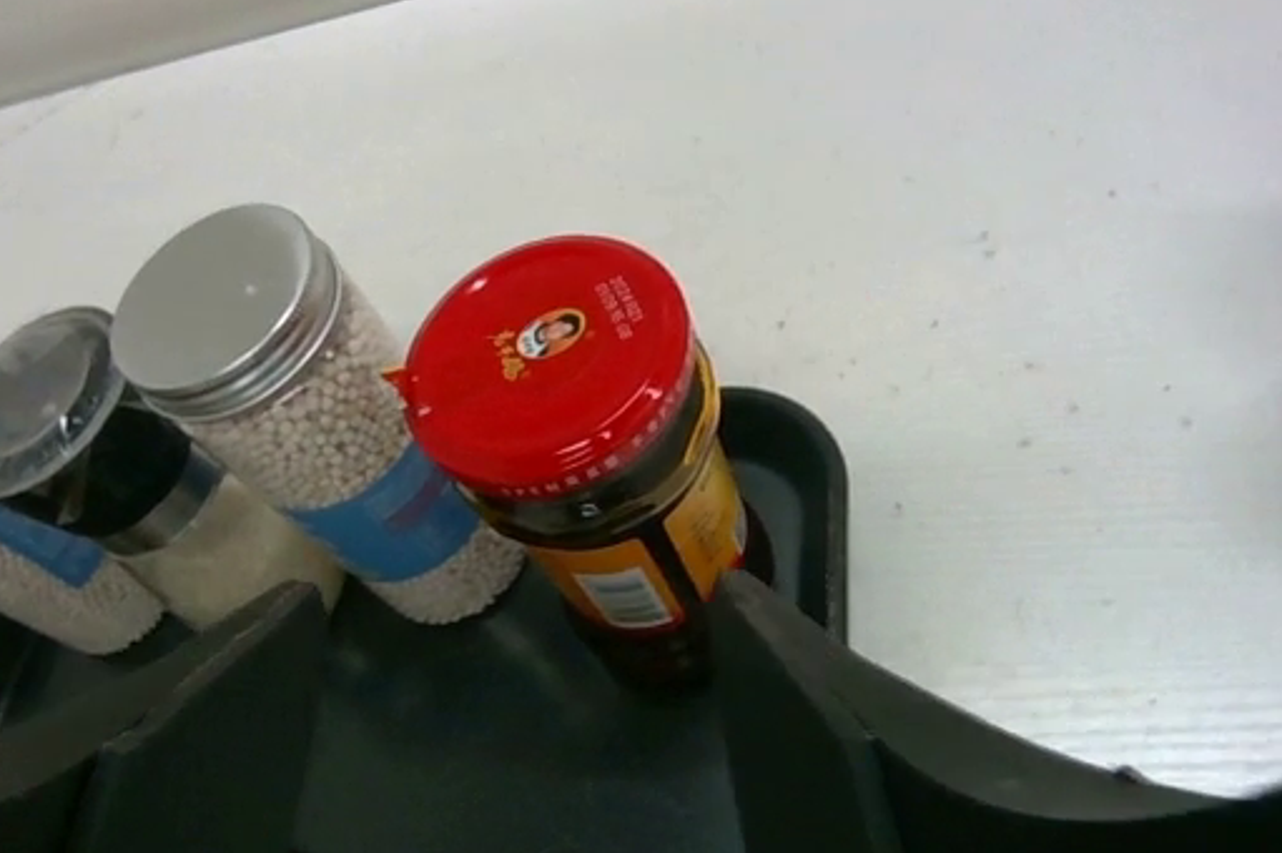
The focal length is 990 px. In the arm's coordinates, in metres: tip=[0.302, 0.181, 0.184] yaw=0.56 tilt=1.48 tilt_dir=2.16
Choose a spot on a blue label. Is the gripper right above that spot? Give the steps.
Blue label: pixel (74, 560)
Spot straight below the gripper: (729, 849)
Error right in the image ≈ -0.208 m
Error up in the image ≈ 0.102 m
Image right, in the arm's axes = (cos(yaw), sin(yaw)) = (cos(0.56), sin(0.56)) = (0.847, 0.531)
Image up, in the arm's axes = (-sin(yaw), cos(yaw)) = (-0.531, 0.847)
Move = error right × image right + error up × image up = -0.208 × (0.847, 0.531) + 0.102 × (-0.531, 0.847) = (-0.230, -0.024) m
Goal = tip + move = (0.302, 0.181) + (-0.230, -0.024) = (0.072, 0.157) m
Distance to move = √((-0.230)² + (-0.024)²) = 0.231 m
Lined up (within 0.02 m)? 0.231 ≥ 0.02, so no
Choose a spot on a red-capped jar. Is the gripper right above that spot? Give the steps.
Red-capped jar: pixel (558, 385)
Spot straight below the gripper: (729, 849)
Error right in the image ≈ -0.001 m
Error up in the image ≈ 0.062 m
Image right, in the arm's axes = (cos(yaw), sin(yaw)) = (cos(0.56), sin(0.56)) = (0.847, 0.531)
Image up, in the arm's axes = (-sin(yaw), cos(yaw)) = (-0.531, 0.847)
Move = error right × image right + error up × image up = -0.001 × (0.847, 0.531) + 0.062 × (-0.531, 0.847) = (-0.034, 0.052) m
Goal = tip + move = (0.302, 0.181) + (-0.034, 0.052) = (0.268, 0.233) m
Distance to move = √((-0.034)² + 0.052²) = 0.062 m
Lined up (within 0.02 m)? 0.062 ≥ 0.02, so no
